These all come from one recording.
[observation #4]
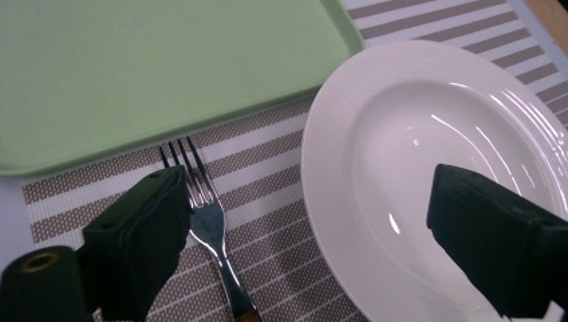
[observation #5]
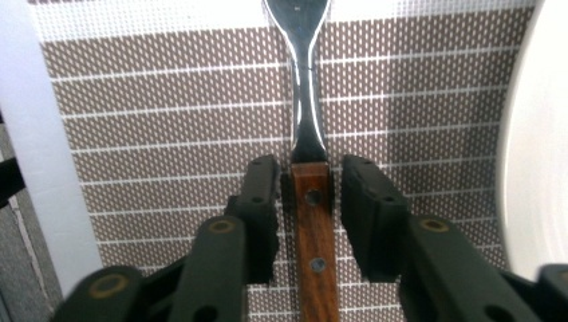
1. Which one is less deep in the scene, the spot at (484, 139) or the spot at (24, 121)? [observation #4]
The spot at (24, 121) is closer.
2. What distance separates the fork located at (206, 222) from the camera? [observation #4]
Maybe 17.3 cm.
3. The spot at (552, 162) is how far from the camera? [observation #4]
Roughly 20.6 cm from the viewpoint.
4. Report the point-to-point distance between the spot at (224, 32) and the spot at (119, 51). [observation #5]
Close to 3.6 cm.
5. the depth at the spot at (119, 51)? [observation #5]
I'd estimate 9.6 cm.
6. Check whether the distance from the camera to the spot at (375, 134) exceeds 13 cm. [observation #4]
yes
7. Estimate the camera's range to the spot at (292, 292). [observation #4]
Roughly 17.2 cm from the viewpoint.
